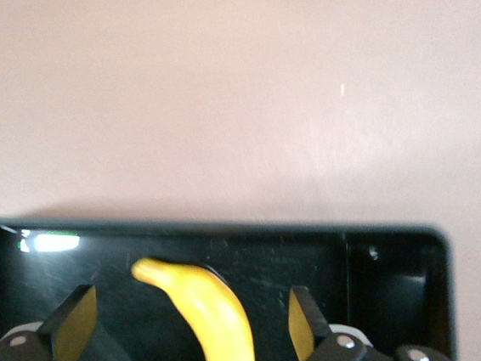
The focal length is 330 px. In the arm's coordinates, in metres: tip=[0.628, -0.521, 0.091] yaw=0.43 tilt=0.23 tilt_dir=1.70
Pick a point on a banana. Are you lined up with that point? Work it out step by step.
Banana: at (215, 313)
Going straight down, the gripper lands at: (192, 281)
Offset right in the picture ≈ 0.015 m
Offset up in the picture ≈ -0.021 m
Picture right, in the arm's axes = (cos(yaw), sin(yaw)) = (cos(0.43), sin(0.43)) = (0.909, 0.417)
Picture up, in the arm's axes = (-sin(yaw), cos(yaw)) = (-0.417, 0.909)
Move = offset right · picture right + offset up · picture up = 0.015 · (0.909, 0.417) + (-0.021) · (-0.417, 0.909) = (0.022, -0.013) m
Target = tip + move = (0.628, -0.521) + (0.022, -0.013) = (0.650, -0.534) m
Length of the move = √(0.022² + (-0.013)²) = 0.026 m
Lined up (within 0.02 m)? 0.026 ≥ 0.02, so no
